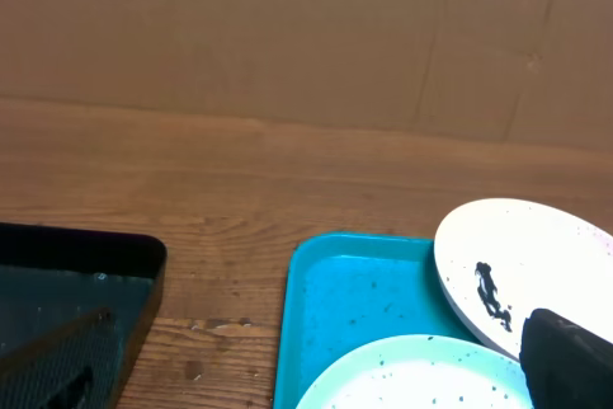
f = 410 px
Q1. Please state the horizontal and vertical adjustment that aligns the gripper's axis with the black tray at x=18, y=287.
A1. Left 219 mm; down 127 mm.

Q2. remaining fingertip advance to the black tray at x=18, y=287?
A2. 160 mm.

